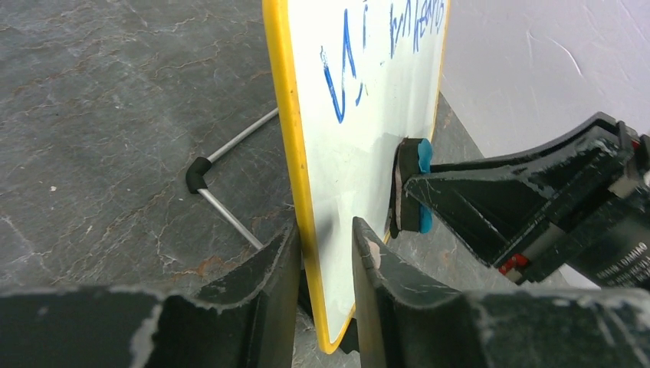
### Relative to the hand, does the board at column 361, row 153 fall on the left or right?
Right.

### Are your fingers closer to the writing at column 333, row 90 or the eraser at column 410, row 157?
The writing.

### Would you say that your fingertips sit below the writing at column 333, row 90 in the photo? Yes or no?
Yes.

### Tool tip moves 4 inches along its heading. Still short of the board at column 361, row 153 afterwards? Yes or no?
No.

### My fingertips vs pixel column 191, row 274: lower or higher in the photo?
Higher.

